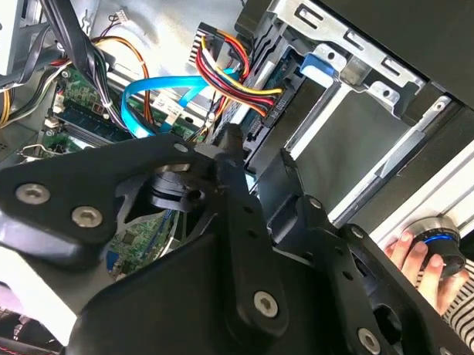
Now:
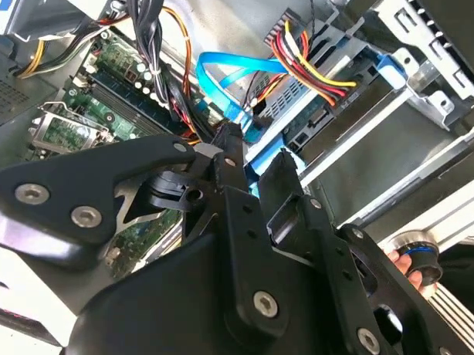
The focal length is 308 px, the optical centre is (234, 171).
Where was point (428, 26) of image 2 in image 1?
[336, 17]
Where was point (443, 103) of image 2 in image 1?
[386, 93]
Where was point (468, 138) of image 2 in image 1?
[421, 128]
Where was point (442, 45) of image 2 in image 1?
[359, 34]
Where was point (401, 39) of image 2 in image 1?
[311, 36]
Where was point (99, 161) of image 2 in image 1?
on the gripper
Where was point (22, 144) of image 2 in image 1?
hidden
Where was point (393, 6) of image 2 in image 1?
[291, 4]
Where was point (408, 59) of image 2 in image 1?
[332, 53]
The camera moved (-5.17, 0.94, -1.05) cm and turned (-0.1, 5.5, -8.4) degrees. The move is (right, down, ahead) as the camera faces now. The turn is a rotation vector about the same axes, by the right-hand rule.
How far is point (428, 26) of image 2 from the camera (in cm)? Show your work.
Match in image 1: (336, 17)
Lens distortion: small
Without the rotation = (336, 17) rotated by (0.1, -5.5, 8.4) degrees = (325, 35)
Parallax in x = 325 - 428 = -103 px
Pixels from centre = 325 - 234 = 91 px
Depth = (focal length * move right - pixels from centre * move ahead) / parallax = (308 * (-5.17) - 91 * (-1.05)) / (-103) = (-1592.36 - (-95.55)) / (-103) = -1496.81 / (-103) = 14.5 cm
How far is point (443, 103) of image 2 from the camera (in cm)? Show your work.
Match in image 1: (386, 93)
Lens distortion: small
Without the rotation = (386, 93) rotated by (0.1, -5.5, 8.4) degrees = (360, 116)
Parallax in x = 360 - 443 = -83 px
Pixels from centre = 360 - 234 = 126 px
Depth = (focal length * move right - pixels from centre * move ahead) / parallax = (308 * (-5.17) - 126 * (-1.05)) / (-83) = (-1592.36 - (-132.3)) / (-83) = -1460.06 / (-83) = 17.6 cm
